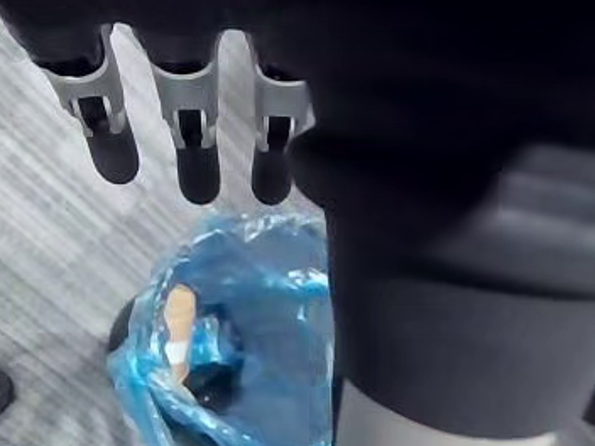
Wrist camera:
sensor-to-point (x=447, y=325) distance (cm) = 6.3
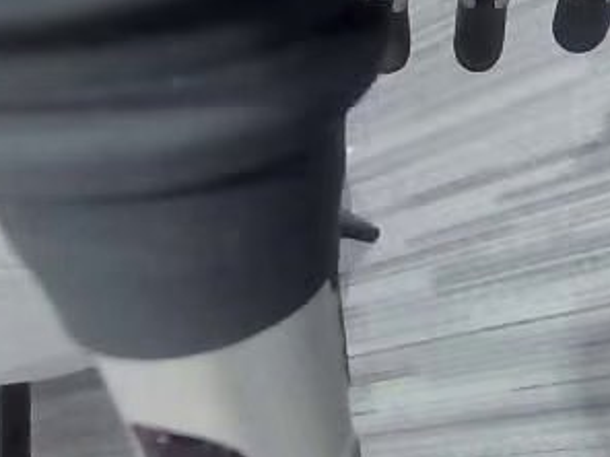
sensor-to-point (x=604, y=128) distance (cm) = 56.9
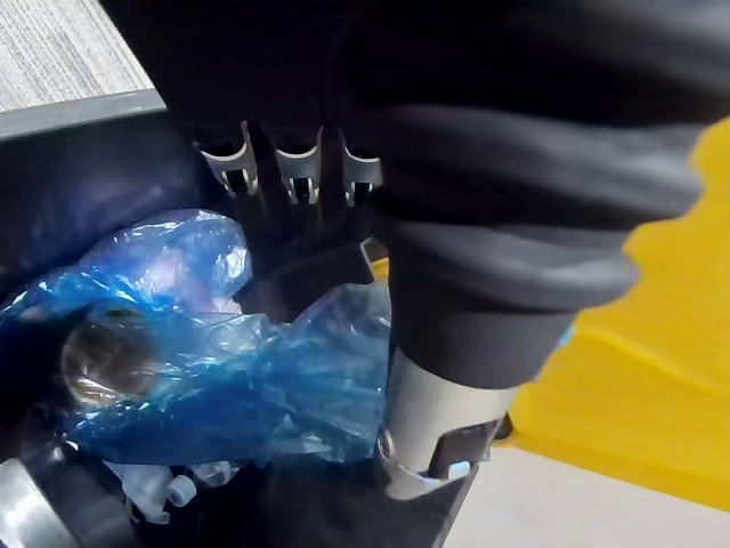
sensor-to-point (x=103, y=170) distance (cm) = 17.5
